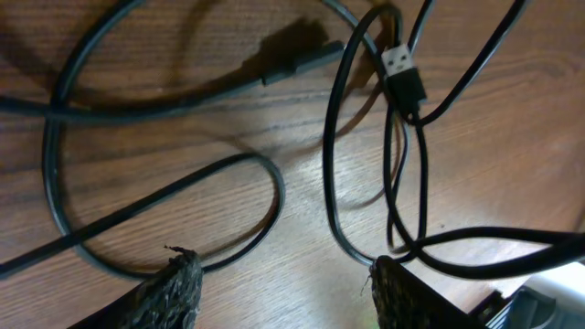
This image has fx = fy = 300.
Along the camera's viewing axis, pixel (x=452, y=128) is 21 cm out.
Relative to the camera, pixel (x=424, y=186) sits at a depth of 20 cm.
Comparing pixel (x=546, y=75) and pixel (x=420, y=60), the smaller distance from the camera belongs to pixel (x=420, y=60).
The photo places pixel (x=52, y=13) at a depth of 8 cm.
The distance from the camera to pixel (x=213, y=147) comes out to 12 cm.
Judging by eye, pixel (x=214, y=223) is 13 cm from the camera.
